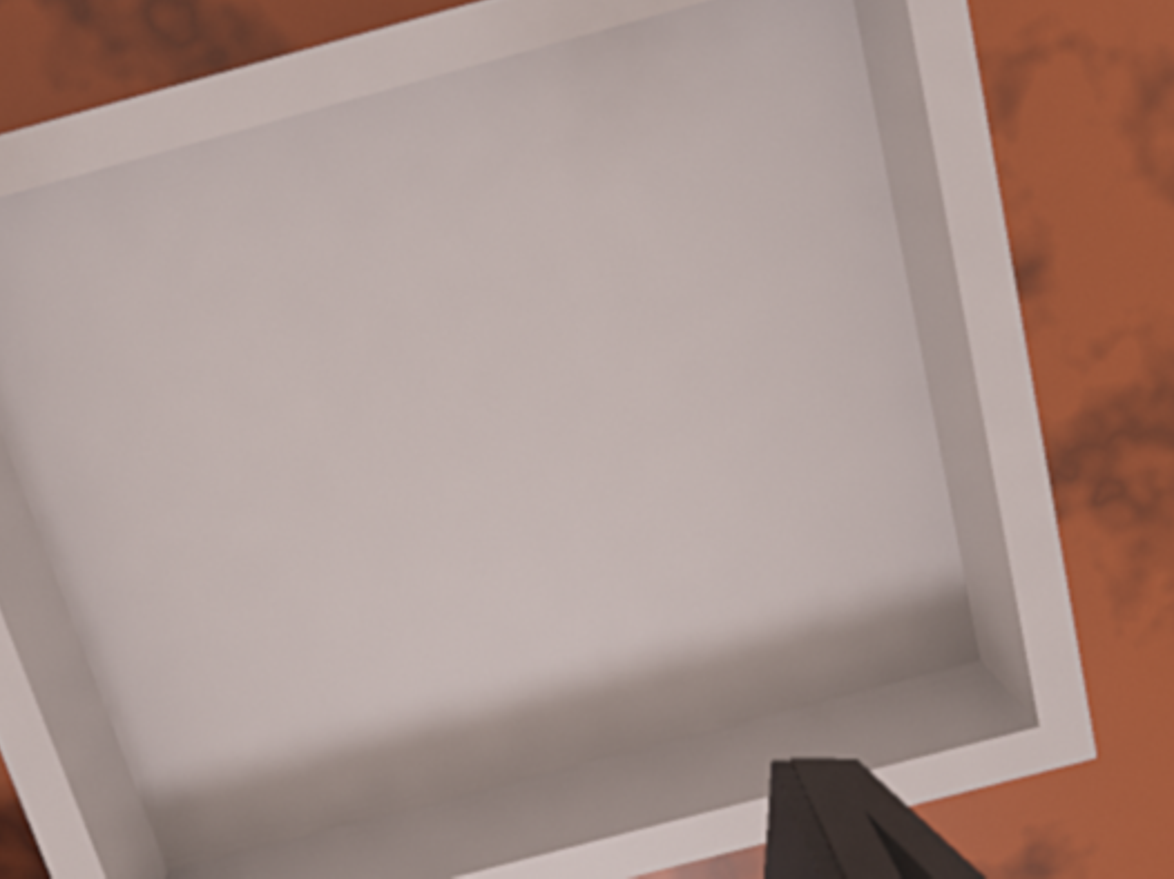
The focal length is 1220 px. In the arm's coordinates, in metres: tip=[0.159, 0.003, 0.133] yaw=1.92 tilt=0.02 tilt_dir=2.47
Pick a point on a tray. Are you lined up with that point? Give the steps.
Tray: pixel (485, 424)
Where the gripper would land: (389, 495)
Offset right in the image ≈ 0.014 m
Offset up in the image ≈ 0.011 m
Image right, in the arm's axes = (cos(yaw), sin(yaw)) = (cos(1.92), sin(1.92)) = (-0.342, 0.940)
Image up, in the arm's axes = (-sin(yaw), cos(yaw)) = (-0.940, -0.342)
Move = offset right * image right + offset up * image up = 0.014 * (-0.342, 0.940) + 0.011 * (-0.940, -0.342) = (-0.015, 0.009) m
Target = tip + move = (0.159, 0.003) + (-0.015, 0.009) = (0.144, 0.012) m
Distance to move = sqrt((-0.015)^2 + 0.009^2) = 0.017 m
Lined up (within 0.02 m)? 0.017 < 0.02, so yes
